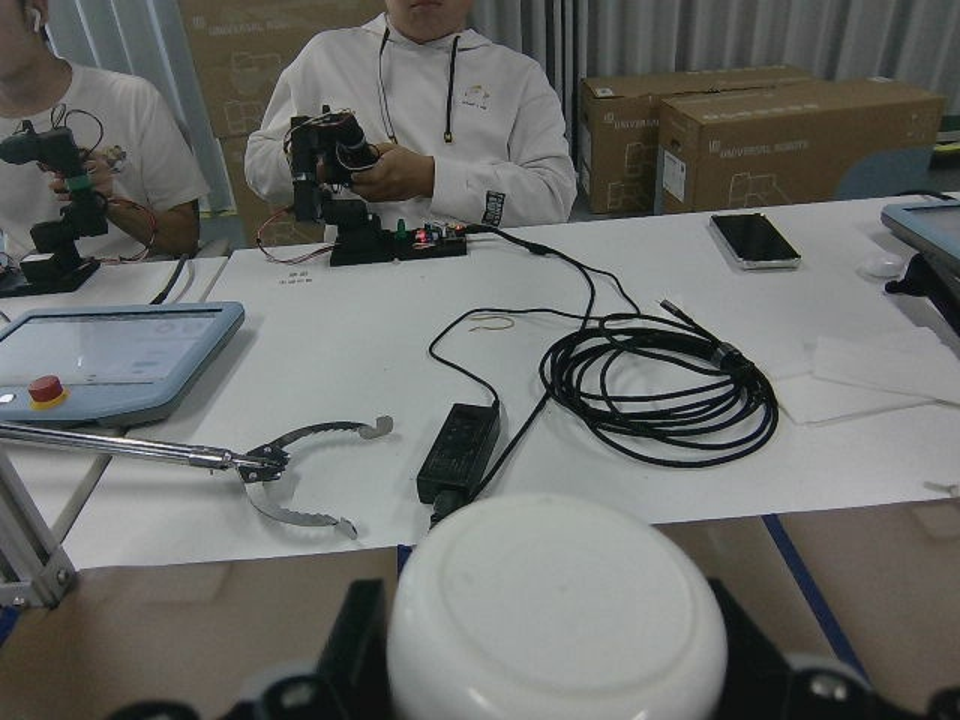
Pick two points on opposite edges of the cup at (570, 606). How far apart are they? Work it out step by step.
True size ≈ 5.9 cm
Edge pixels: (393, 606), (719, 606)
Size in pixels = 719 - 393 = 326 px
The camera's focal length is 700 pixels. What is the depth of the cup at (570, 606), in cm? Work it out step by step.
Distance = focal length × true size / size in pixels = 700 × 5.9 / 326 = 12.7 cm
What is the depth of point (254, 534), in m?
0.57
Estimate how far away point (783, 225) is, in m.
1.00
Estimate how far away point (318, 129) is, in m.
0.98
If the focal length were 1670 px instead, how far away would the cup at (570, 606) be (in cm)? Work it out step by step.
Distance = focal length × true size / size in pixels = 1670 × 5.9 / 326 = 30.2 cm
